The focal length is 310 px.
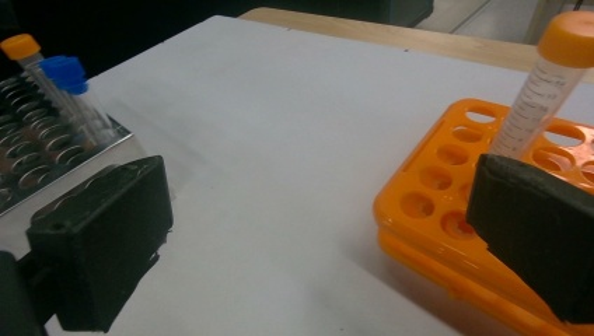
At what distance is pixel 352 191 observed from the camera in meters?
0.238

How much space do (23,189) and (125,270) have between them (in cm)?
18.2

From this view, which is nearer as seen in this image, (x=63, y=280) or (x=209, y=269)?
(x=63, y=280)

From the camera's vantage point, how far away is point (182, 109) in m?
0.366

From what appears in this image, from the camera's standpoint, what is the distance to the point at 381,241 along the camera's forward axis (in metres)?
0.183

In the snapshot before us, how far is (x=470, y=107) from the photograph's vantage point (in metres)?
0.208

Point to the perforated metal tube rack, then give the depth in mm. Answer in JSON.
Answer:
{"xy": [41, 150], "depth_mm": 217}

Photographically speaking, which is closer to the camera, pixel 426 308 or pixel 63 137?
pixel 426 308

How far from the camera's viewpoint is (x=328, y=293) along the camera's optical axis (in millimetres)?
186

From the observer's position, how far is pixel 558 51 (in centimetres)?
10.9

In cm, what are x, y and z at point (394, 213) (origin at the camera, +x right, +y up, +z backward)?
(5.2, -2.4, -16.2)

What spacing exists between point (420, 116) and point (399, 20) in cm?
153.4

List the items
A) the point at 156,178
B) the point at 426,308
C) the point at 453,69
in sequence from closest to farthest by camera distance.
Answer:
the point at 156,178, the point at 426,308, the point at 453,69

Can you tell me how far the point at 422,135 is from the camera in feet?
0.878

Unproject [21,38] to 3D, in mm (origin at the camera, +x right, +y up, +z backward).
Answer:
(-208, 98, -229)

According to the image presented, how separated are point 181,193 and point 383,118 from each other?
0.654 ft

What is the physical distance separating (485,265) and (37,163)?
27.6cm

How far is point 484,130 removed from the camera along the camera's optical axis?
0.191 m
